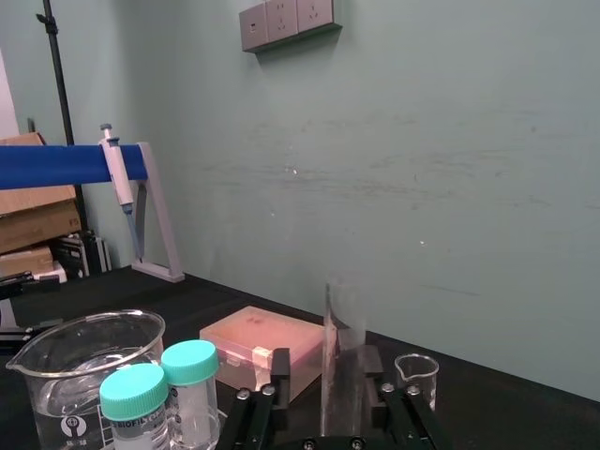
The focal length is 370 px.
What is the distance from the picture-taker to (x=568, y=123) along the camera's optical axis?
55.4 cm

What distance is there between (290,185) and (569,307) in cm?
62.2

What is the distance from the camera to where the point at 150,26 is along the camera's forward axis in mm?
1163

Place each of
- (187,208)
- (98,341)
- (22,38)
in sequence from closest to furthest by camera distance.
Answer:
1. (98,341)
2. (187,208)
3. (22,38)

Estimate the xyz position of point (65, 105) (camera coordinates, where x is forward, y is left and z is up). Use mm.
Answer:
(1040, 678, 357)

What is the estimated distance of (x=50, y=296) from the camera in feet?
2.269

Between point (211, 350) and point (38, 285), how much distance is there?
0.921 ft

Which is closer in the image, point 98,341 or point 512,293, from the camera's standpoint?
point 98,341

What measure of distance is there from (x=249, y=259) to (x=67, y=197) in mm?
1131

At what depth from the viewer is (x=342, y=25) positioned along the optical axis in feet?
2.459

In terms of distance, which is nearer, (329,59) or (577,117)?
(577,117)

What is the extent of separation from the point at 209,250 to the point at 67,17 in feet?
3.922

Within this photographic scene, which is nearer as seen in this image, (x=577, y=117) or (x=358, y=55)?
(x=577, y=117)

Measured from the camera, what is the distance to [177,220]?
1.292 meters

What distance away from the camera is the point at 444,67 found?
646mm

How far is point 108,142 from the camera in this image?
2.123 feet

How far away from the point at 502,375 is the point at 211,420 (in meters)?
0.319

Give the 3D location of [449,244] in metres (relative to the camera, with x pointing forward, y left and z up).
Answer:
(0.705, -0.279, -0.025)

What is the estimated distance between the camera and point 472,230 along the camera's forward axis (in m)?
0.673

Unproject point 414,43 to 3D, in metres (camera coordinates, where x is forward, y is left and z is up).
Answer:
(0.670, -0.203, 0.343)

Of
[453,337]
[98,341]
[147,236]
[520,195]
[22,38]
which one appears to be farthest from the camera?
[22,38]

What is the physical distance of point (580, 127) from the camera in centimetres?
54.5

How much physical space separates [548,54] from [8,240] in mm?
1951
